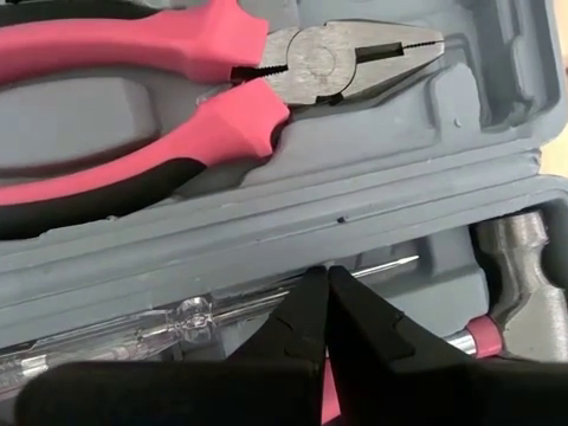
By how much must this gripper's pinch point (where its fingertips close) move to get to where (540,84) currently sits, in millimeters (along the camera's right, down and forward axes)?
(64, -57, 3)

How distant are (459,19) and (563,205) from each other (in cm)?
6.3

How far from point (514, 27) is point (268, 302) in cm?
10.8

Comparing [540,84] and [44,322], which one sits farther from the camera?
[540,84]

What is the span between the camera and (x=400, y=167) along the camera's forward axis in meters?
0.10

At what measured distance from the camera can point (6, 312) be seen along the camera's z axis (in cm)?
8.5

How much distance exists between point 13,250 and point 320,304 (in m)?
0.07

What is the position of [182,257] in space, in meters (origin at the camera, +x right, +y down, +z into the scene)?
(-0.024, 0.011, 0.091)

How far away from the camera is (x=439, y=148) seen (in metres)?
0.10

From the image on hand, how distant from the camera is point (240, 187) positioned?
9.4 cm

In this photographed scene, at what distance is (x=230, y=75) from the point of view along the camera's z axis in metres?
0.10

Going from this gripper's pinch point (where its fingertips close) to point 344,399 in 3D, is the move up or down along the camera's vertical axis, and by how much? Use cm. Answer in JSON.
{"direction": "down", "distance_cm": 2.1}

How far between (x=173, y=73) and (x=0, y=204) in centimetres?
5.0

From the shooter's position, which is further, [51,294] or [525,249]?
[525,249]

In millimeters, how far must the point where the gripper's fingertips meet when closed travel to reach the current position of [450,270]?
38

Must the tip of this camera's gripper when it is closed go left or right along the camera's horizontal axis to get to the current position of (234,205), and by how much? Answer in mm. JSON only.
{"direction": "left", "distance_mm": 23}

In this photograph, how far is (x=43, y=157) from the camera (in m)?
0.09

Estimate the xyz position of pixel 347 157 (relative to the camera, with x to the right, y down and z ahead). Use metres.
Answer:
(0.016, -0.014, 0.098)

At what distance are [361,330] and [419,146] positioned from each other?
2.21 inches

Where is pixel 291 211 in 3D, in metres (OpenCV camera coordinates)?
(0.002, 0.000, 0.094)

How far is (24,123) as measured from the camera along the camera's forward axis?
9.0cm

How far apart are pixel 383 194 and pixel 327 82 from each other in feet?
0.11

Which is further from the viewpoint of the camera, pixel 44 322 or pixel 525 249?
pixel 525 249

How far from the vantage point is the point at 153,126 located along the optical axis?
0.10 metres

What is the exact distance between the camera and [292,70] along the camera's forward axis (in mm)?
98
